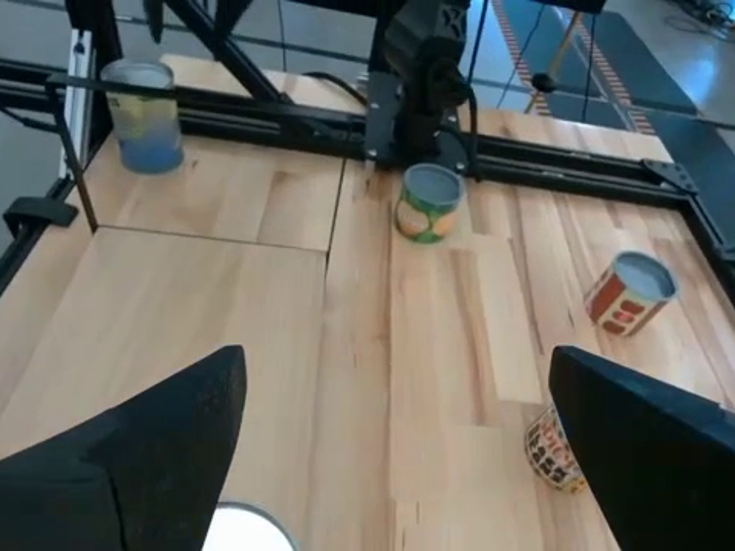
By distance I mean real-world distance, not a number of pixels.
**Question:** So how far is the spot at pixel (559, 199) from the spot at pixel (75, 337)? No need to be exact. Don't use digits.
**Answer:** fifty-five centimetres

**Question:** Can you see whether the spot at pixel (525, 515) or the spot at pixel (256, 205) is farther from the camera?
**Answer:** the spot at pixel (256, 205)

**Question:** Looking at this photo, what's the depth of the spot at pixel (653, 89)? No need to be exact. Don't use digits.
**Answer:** two hundred ninety-four centimetres

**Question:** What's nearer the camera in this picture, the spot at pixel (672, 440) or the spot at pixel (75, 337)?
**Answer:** the spot at pixel (672, 440)

